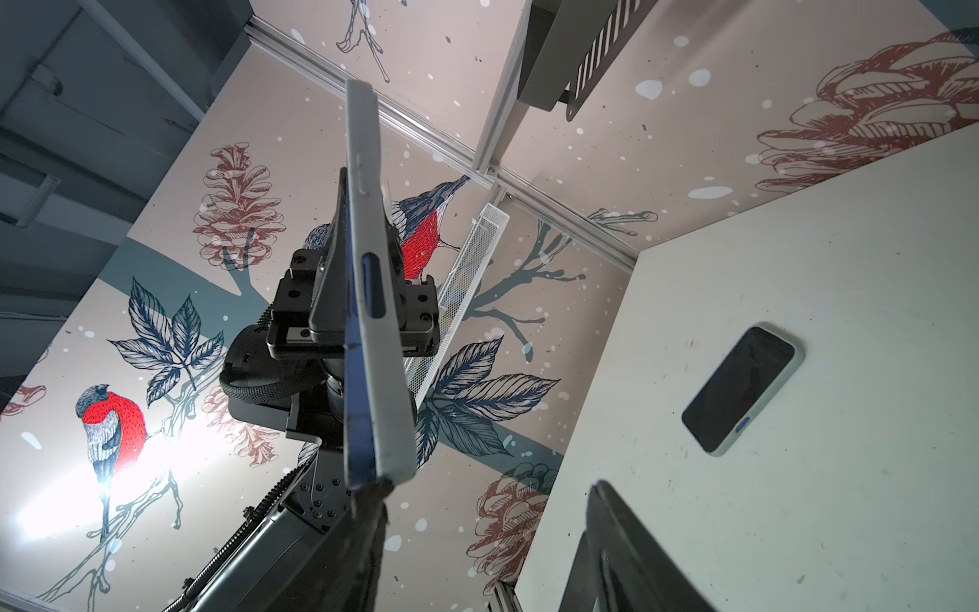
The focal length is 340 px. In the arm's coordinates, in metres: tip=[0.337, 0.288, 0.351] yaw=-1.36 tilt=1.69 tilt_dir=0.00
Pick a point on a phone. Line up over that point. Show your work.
Phone: pixel (766, 355)
Spot straight below the gripper: (484, 497)
Gap right in the picture ≈ 0.102 m
Gap up in the picture ≈ 0.282 m
Picture right, in the arm's axes = (cos(yaw), sin(yaw)) = (cos(-1.36), sin(-1.36)) = (0.209, -0.978)
Picture up, in the arm's axes = (-sin(yaw), cos(yaw)) = (0.978, 0.209)
Move = gap right × picture right + gap up × picture up = 0.102 × (0.209, -0.978) + 0.282 × (0.978, 0.209) = (0.297, -0.041) m
Target = tip + move = (0.337, 0.288) + (0.297, -0.041) = (0.634, 0.247) m
Length of the move = √(0.297² + (-0.041)²) = 0.300 m
Already lined up (within 0.02 m)? 0.300 ≥ 0.02, so no
